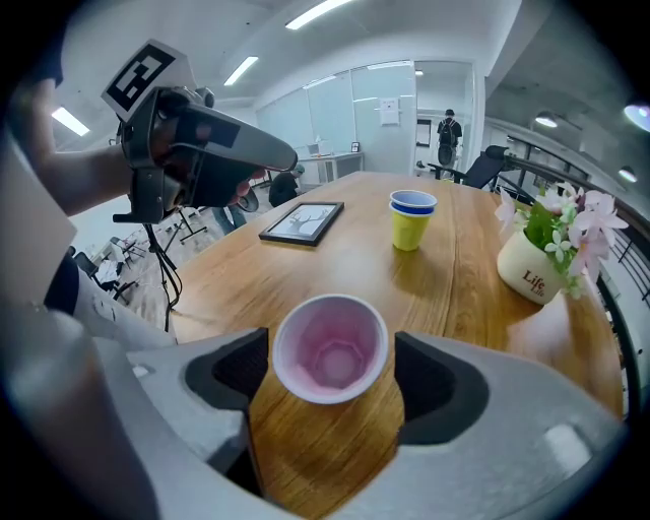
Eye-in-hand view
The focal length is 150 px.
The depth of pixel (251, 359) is 6.1 centimetres.
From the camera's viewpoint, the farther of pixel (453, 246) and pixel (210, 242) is pixel (210, 242).
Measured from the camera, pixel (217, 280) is 25.8 centimetres away.
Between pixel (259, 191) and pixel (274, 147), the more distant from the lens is pixel (259, 191).
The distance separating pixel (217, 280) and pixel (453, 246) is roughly 46.7 centimetres.
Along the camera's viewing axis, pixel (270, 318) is 19.0 centimetres out.
